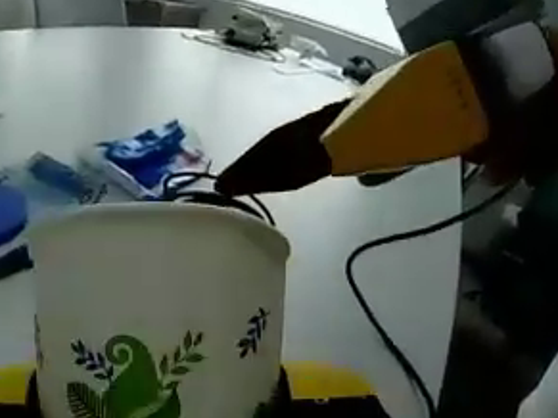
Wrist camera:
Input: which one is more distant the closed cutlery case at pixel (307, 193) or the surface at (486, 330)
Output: I can't spot any closed cutlery case.
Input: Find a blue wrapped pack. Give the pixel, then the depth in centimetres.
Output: (148, 150), 40 cm
